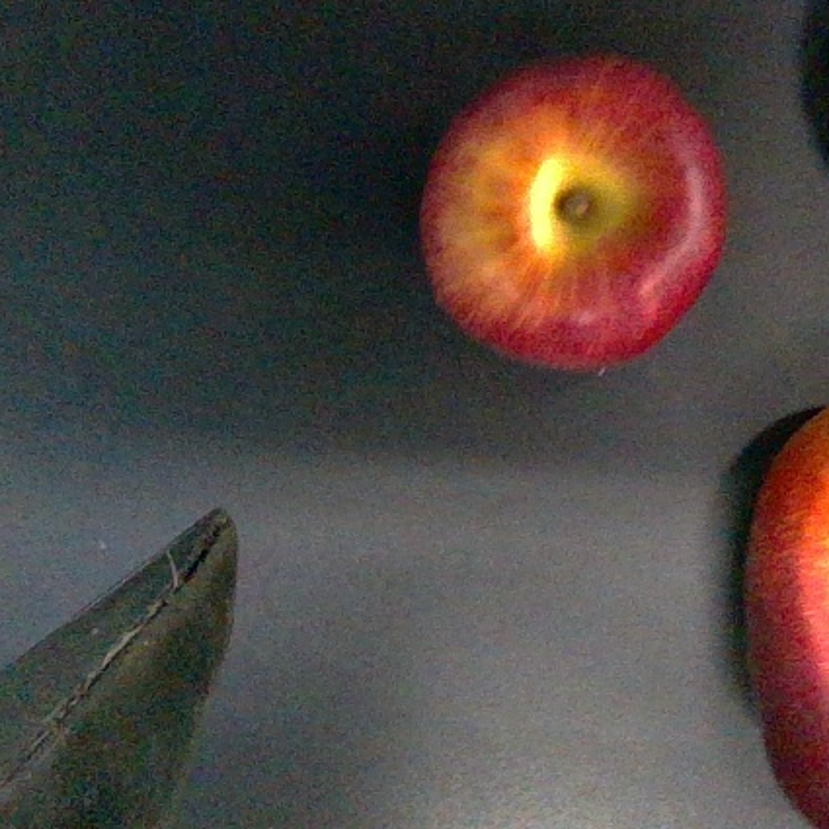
Sweeping sideways from the photo's centre, which direction gets you to the edge without ever passing the apple, left or right?
(1) right (2) left
=> (2)
Which side edge, right or left, could the apple reach only after the longer sideways trip?
(1) right (2) left
=> (2)
